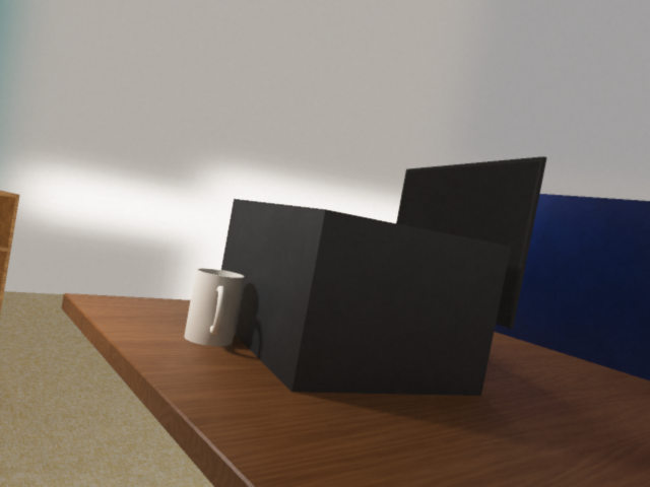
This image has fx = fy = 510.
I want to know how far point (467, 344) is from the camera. Roughly 71.1 cm.
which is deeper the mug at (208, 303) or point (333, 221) The mug at (208, 303).
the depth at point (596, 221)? Roughly 121.2 cm.
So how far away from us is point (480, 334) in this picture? Roughly 72.0 cm.
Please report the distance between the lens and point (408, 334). Roughly 66.5 cm.
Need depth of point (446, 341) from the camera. Roughly 69.4 cm.
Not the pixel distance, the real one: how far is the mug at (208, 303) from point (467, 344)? Roughly 37.1 cm.
